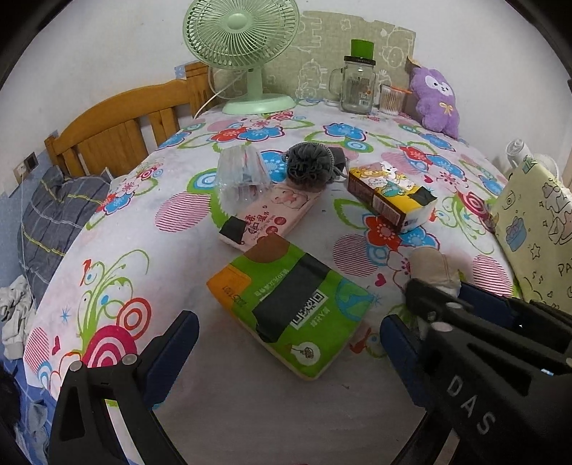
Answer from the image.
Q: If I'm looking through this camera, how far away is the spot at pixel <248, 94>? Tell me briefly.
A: Somewhere near 0.450 m.
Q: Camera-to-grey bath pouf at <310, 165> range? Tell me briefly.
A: The depth is 0.176 m.
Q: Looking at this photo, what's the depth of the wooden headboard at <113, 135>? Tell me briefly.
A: Depth: 0.576 m.
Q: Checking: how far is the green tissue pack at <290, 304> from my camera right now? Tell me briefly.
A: 0.100 m from the camera.
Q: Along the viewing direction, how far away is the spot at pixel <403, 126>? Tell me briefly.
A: Roughly 0.407 m from the viewpoint.
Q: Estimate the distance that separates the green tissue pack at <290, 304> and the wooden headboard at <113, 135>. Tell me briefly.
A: Just about 0.891 m.
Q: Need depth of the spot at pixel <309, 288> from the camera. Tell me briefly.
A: 0.107 m or so.
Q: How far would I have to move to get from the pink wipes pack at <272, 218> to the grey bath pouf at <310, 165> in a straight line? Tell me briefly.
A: It comes to 0.054 m.
